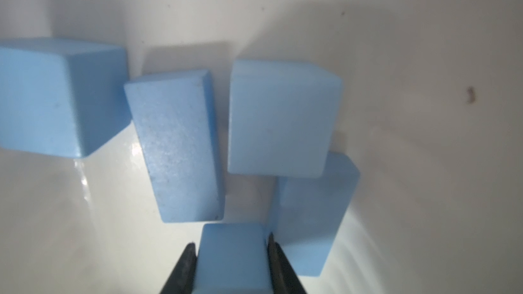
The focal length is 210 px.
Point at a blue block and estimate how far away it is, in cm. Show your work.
Position in the image: (285, 97)
Opposite edges: (229, 115), (334, 121)
Size in the image = √((334 − 229)² + (121 − 115)²) = 105 px
True size ≈ 3.0 cm
Depth = focal length × true size / size in the image = 210 × 3.0 / 105 = 6.0 cm
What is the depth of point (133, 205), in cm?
11.4
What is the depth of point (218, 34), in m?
0.08
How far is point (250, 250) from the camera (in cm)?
8.7
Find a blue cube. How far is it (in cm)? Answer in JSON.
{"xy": [170, 99], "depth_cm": 7.4}
